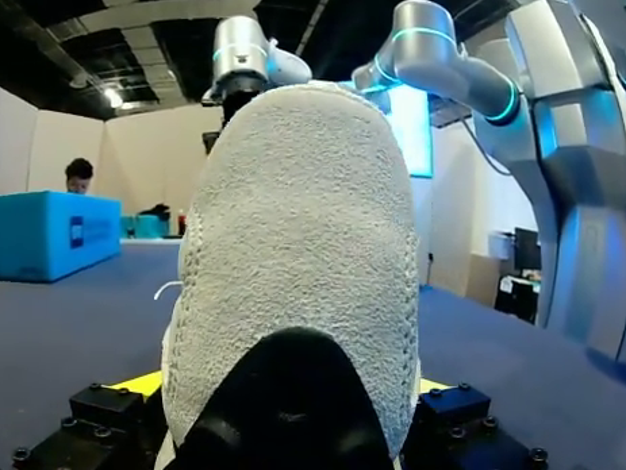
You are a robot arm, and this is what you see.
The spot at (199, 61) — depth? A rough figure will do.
12 ft
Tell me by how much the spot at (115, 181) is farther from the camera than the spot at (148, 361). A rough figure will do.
7 ft
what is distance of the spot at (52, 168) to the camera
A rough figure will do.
6 ft
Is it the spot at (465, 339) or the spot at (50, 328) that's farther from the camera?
the spot at (465, 339)
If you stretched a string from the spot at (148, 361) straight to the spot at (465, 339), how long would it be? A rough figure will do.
1 ft
